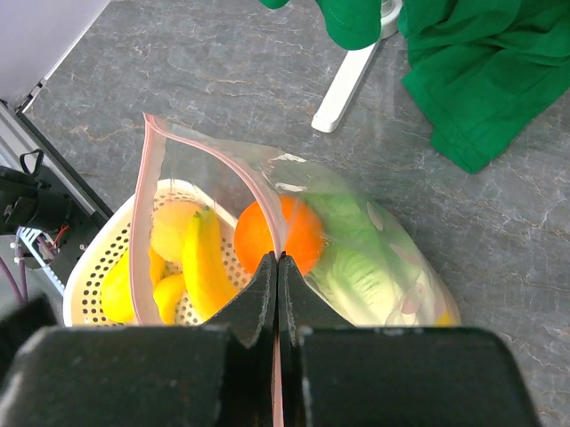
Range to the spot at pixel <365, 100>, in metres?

0.472 m

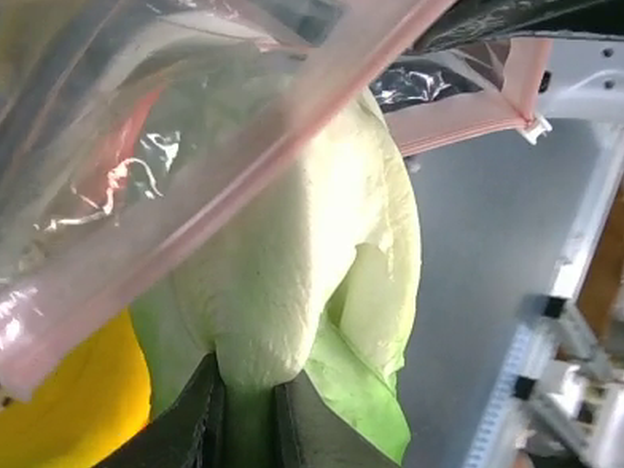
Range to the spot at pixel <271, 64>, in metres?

0.140 m

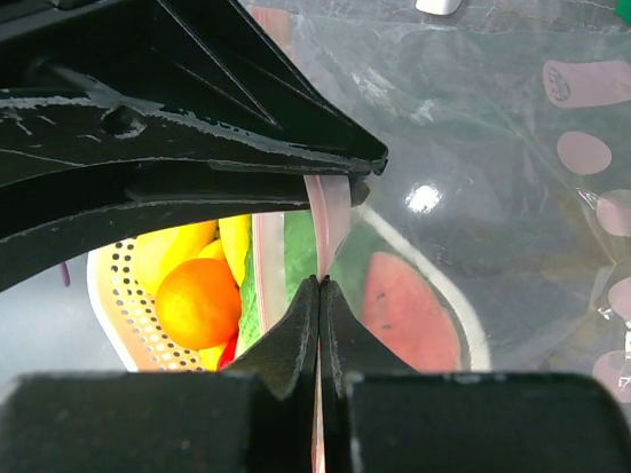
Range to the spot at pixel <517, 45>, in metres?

0.357 m

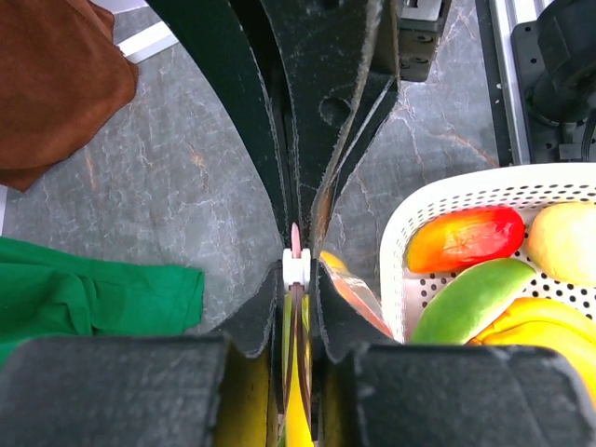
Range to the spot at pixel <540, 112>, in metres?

0.382 m

